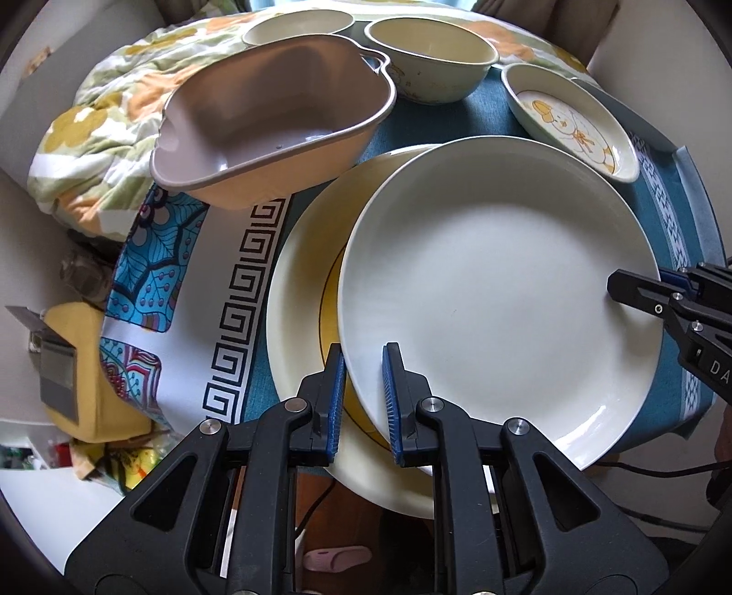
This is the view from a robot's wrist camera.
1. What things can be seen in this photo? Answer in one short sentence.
There are plates, bowls, a brownish basin, a blue patterned tablecloth, floral fabric, a pink shoe and black gripper parts.
2. Could you tell me how far apart pixel column 343, row 441 and the plain white plate seen at column 494, row 284 really are?
4.3 inches
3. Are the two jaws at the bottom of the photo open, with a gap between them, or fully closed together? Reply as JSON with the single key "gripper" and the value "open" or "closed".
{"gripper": "open"}
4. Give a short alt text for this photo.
Robot grippers at a table of dishes
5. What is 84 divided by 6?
14
6. Tell me the distance from the viewpoint to the cream plate seen at column 302, row 321.
5.2 inches
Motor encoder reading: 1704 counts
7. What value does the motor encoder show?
1704 counts
